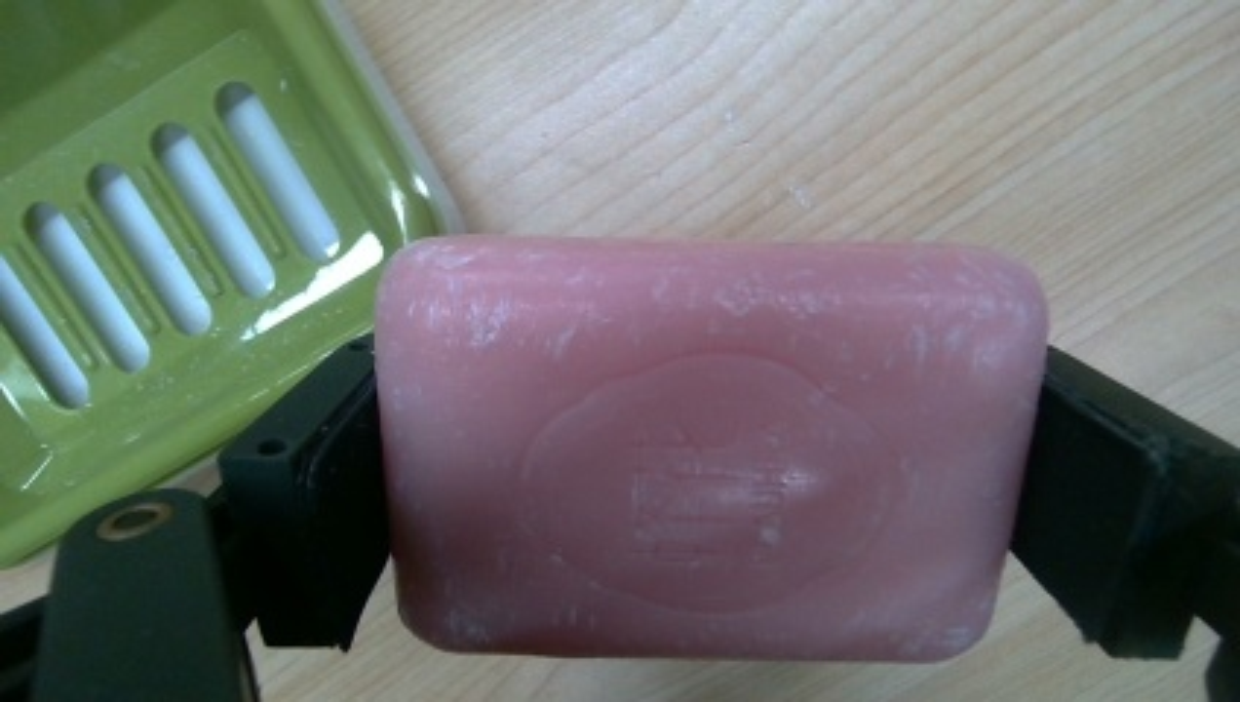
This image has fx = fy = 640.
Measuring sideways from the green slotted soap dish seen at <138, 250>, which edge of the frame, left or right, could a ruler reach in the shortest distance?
left
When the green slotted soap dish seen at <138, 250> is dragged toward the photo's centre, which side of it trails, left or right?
left
